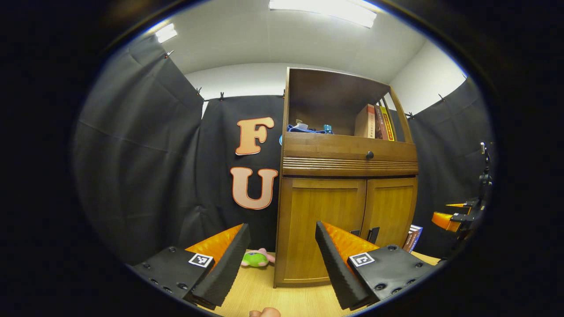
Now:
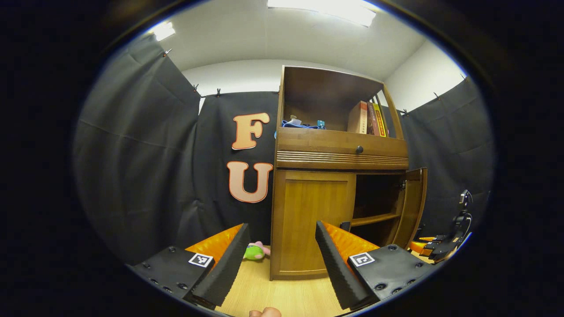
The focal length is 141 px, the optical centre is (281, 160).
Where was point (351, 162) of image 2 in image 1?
[361, 169]
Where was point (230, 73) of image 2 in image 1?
[234, 77]
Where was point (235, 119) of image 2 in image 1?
[239, 123]
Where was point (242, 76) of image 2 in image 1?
[246, 80]
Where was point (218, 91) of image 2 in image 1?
[222, 95]
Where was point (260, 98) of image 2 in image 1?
[264, 102]
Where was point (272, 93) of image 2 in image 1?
[276, 97]
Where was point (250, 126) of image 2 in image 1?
[254, 130]
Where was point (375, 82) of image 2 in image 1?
[382, 85]
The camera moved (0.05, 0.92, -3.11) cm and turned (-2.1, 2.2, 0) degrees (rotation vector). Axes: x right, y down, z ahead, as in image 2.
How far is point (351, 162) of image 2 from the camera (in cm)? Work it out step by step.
Same point in image 1: (361, 169)
Lens distortion: too large to triangulate
Depth by eye ≈ 45.5 cm
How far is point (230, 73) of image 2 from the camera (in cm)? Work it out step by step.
Same point in image 1: (234, 77)
Lens distortion: too large to triangulate
Depth by eye ≈ 156.3 cm
